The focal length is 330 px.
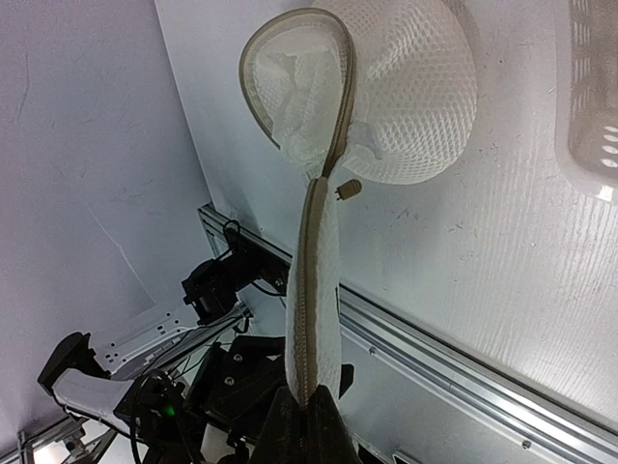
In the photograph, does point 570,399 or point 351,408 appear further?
point 351,408

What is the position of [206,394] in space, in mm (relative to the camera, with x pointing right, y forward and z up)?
(-72, 221, -121)

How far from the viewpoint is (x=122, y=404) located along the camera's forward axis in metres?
0.30

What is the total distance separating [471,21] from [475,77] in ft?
0.12

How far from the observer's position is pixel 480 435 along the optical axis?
12.85 inches

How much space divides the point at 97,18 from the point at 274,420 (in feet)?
2.18

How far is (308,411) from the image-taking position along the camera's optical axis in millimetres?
79

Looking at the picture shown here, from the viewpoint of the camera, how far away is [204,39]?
407mm

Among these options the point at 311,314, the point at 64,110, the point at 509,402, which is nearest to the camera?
the point at 311,314

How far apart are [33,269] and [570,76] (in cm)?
78.4

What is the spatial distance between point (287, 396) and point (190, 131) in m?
0.64

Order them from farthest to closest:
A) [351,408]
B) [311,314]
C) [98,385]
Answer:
[351,408]
[98,385]
[311,314]

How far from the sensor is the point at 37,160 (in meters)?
0.45

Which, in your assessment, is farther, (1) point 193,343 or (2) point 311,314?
(1) point 193,343

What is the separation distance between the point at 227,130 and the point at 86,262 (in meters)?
0.39

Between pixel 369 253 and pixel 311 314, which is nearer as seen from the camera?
pixel 311 314

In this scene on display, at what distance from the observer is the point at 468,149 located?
210 mm

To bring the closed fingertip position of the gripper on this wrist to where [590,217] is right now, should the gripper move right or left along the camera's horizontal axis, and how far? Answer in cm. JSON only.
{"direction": "right", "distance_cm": 18.2}

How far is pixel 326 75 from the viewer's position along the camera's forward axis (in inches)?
5.73

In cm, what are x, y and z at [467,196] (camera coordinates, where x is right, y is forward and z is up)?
(12.5, 22.9, 2.7)

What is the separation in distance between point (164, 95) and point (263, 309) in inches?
20.24

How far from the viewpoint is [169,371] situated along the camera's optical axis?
74.8cm

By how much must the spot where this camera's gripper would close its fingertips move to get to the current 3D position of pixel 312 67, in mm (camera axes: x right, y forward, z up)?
(4, 56, 133)

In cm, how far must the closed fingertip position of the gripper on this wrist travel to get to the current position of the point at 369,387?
48.5

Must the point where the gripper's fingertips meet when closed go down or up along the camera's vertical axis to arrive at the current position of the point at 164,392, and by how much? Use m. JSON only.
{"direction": "down", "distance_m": 0.109}

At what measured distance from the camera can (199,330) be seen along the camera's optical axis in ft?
2.59

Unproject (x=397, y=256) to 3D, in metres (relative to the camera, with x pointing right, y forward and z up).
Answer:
(0.096, 0.327, -0.024)
